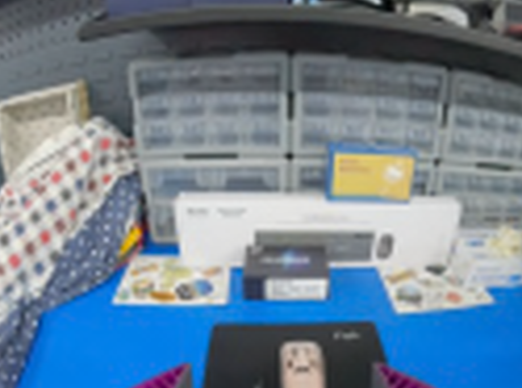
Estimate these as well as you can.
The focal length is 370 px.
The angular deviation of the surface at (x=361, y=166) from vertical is 0 degrees.
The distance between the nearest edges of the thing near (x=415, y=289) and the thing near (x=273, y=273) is 120mm.
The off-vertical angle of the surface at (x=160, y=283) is 88 degrees.
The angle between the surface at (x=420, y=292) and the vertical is 89 degrees.
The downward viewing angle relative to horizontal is 24 degrees.
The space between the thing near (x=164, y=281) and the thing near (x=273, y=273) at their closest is 34mm.
